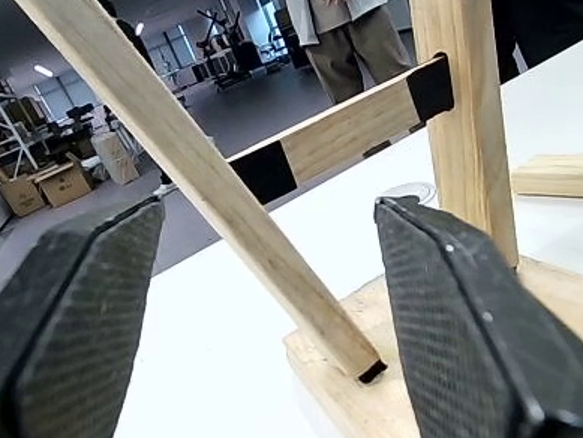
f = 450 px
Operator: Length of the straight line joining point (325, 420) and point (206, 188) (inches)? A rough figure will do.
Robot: I get 6 in.
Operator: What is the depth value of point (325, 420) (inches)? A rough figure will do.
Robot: Depth: 10 in.
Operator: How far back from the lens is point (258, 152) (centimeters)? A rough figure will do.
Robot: Somewhere near 19 cm.
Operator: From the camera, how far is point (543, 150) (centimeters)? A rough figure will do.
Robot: 42 cm from the camera.
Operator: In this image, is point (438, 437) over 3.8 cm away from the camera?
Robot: Yep.
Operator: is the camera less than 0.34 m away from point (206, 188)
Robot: Yep.
